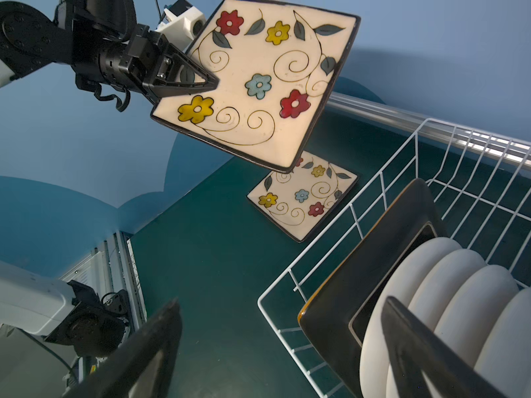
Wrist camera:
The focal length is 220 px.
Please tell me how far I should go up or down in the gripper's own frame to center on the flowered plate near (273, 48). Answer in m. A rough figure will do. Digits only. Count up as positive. 0.10
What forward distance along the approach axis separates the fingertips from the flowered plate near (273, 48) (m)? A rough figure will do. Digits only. 0.27
